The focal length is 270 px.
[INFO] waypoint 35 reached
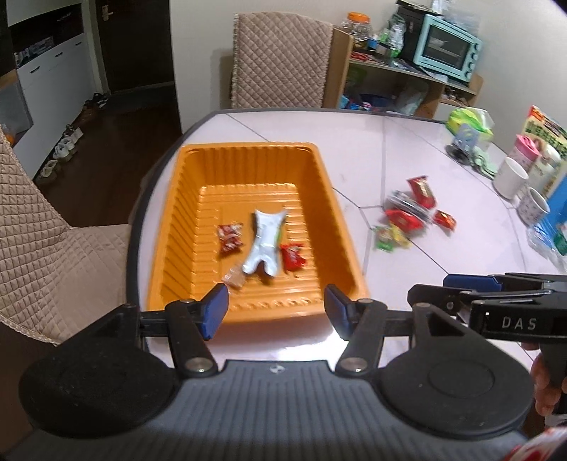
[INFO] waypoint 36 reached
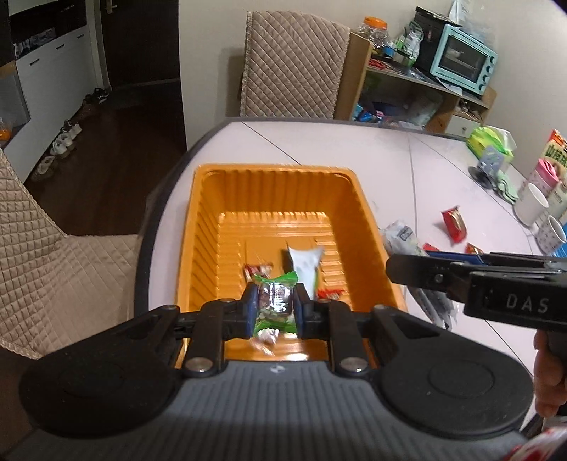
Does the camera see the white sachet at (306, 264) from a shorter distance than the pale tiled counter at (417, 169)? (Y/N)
Y
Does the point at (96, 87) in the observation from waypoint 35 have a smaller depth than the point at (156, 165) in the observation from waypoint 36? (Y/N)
N
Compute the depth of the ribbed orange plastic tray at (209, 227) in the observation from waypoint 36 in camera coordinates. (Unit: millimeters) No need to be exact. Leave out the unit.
313
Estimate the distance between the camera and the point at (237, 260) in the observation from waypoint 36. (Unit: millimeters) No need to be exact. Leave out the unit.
321
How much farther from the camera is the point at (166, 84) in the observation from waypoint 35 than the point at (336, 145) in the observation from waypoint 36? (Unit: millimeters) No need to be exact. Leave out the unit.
1867
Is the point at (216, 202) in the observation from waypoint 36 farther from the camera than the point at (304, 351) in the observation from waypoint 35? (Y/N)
Y
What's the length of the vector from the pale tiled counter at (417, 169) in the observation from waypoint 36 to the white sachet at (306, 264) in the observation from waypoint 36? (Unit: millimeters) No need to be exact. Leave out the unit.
384
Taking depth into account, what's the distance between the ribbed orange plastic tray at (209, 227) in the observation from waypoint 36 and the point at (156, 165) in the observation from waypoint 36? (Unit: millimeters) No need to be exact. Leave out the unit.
1416
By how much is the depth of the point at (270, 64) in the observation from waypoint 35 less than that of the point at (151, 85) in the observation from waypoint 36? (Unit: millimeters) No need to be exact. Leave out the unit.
1284
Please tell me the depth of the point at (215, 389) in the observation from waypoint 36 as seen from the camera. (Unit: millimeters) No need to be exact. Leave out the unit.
51
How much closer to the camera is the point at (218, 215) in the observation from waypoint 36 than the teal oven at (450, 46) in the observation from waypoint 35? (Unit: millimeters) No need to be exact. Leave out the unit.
578
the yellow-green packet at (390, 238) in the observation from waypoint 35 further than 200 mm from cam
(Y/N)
Y
